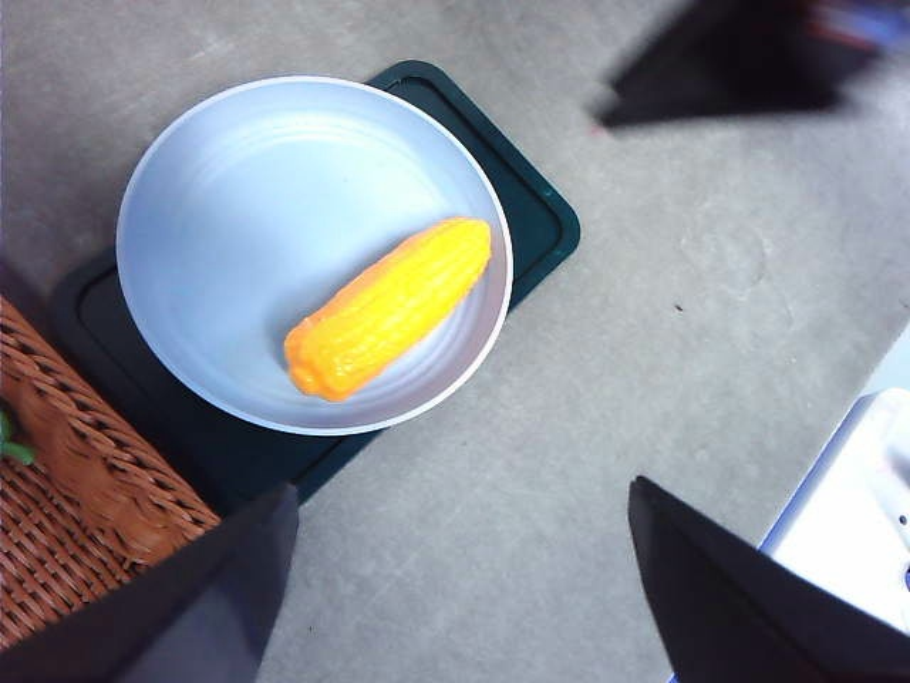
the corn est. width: 0.048 metres
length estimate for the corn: 0.142 metres
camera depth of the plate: 0.378 metres
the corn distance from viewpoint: 0.336 metres
